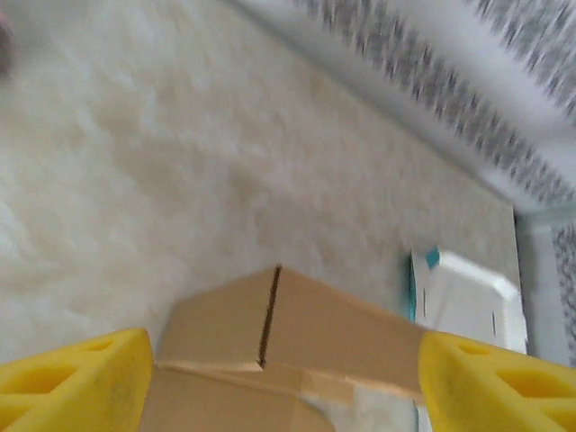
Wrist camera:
the depth move for the brown cardboard at column 184, row 402 to reach the box at column 273, row 337, relative to the camera, is closer
In image coordinates, the gripper lies on the following side of the brown cardboard at column 184, row 402: right.
The brown cardboard at column 184, row 402 is the target; the vertical direction the box at column 273, row 337 needs to travel in the image is down.
